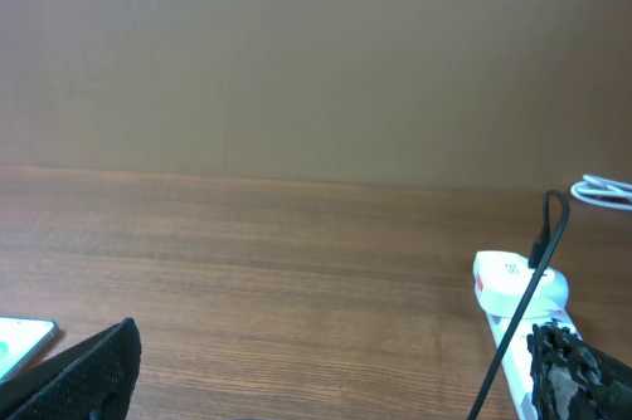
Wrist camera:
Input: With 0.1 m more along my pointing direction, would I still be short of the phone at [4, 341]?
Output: yes
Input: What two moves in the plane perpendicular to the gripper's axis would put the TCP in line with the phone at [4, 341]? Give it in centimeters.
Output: left 26.7 cm; down 17.0 cm
